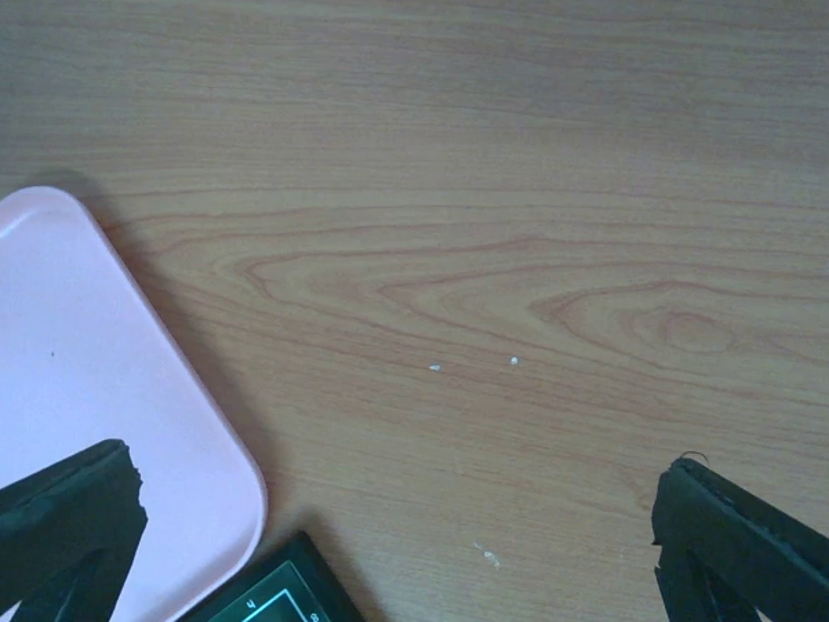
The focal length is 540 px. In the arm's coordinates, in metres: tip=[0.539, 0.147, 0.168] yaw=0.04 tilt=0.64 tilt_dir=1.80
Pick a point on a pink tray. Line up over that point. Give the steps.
Pink tray: at (68, 363)
Where the gripper would land: (450, 424)
Offset right in the picture ≈ -0.191 m
Offset up in the picture ≈ 0.027 m
Picture right, in the arm's axes = (cos(yaw), sin(yaw)) = (cos(0.04), sin(0.04)) = (0.999, 0.040)
Picture up, in the arm's axes = (-sin(yaw), cos(yaw)) = (-0.040, 0.999)
Move = offset right · picture right + offset up · picture up = -0.191 · (0.999, 0.040) + 0.027 · (-0.040, 0.999) = (-0.192, 0.019) m
Goal = tip + move = (0.539, 0.147) + (-0.192, 0.019) = (0.347, 0.166) m
Distance to move = √((-0.192)² + 0.019²) = 0.193 m
Lined up before moving (within 0.02 m)? 0.193 ≥ 0.02, so no
